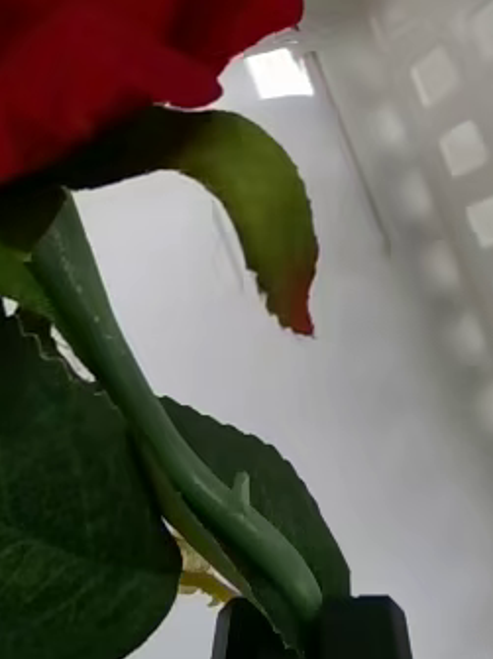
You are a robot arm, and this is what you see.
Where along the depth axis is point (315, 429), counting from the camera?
about 24.8cm
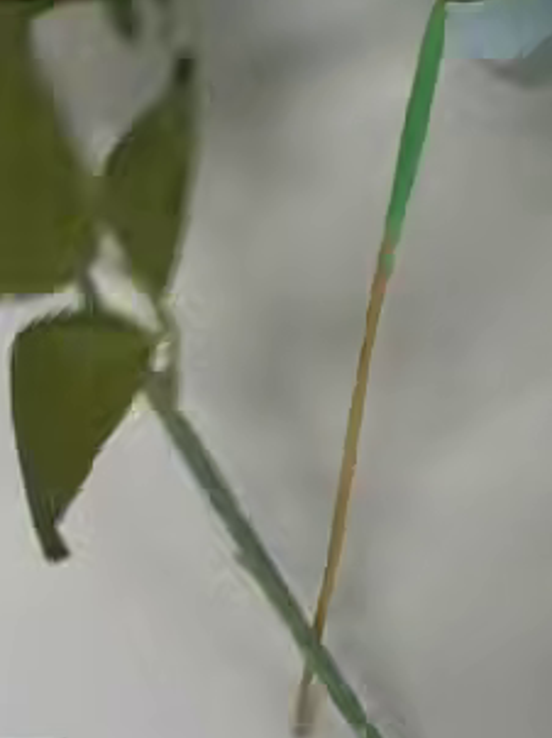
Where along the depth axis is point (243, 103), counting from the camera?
about 23.9cm
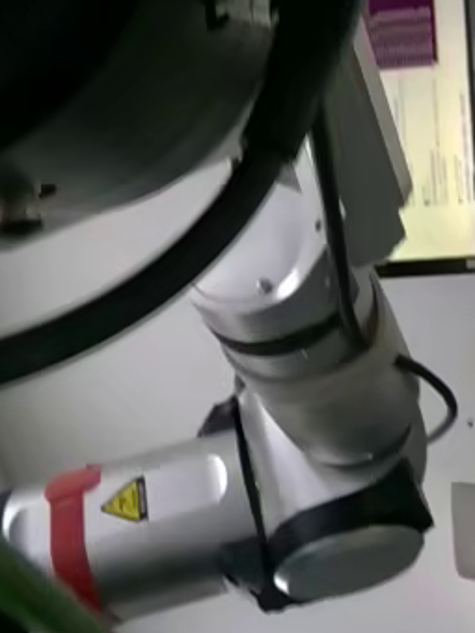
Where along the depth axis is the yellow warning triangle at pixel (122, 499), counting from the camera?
about 41.2cm
